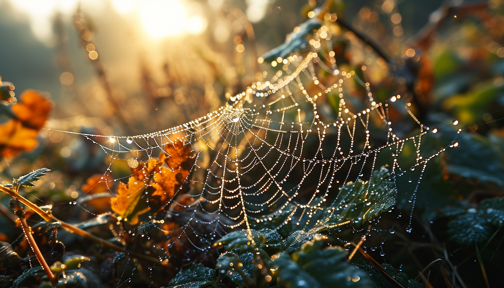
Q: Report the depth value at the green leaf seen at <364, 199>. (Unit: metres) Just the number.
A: 0.239
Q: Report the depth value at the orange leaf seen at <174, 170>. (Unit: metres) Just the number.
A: 0.250
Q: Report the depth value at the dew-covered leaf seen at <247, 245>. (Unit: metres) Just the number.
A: 0.210
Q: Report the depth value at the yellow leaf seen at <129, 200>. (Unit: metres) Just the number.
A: 0.243
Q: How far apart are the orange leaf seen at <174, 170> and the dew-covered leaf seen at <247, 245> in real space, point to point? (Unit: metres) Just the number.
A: 0.078
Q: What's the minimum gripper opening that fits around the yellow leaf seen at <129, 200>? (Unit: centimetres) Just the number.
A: 2.7
